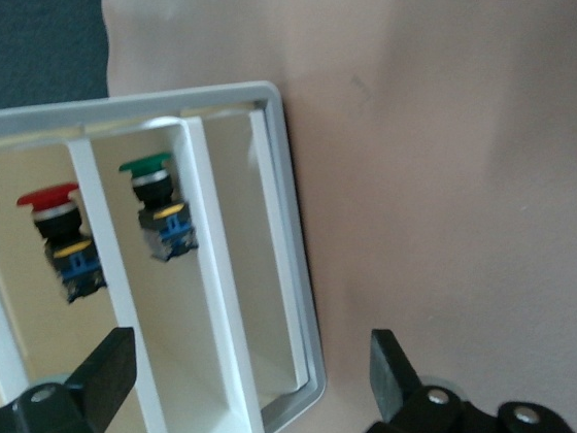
Q1. Quick one: depth of the red-capped button seen at (54, 227)?
A) 15 inches
B) 21 inches
C) 7 inches
D) 10 inches
A1. D

Q2. Find the offset of the green-capped button seen at (157, 201) from the fingertip point, expressed in the gripper frame.
A) right 3 inches, then down 2 inches, then forward 5 inches
B) left 3 inches, then down 2 inches, then forward 5 inches
C) right 3 inches, then up 2 inches, then forward 5 inches
D) left 3 inches, then up 2 inches, then forward 5 inches
A2. D

Q3. To aim at the red-capped button seen at (54, 227), where should the TCP go, across and up or down?
A) right 5 inches, then down 1 inch
B) left 5 inches, then up 1 inch
C) right 5 inches, then up 1 inch
D) left 5 inches, then down 1 inch
A3. B

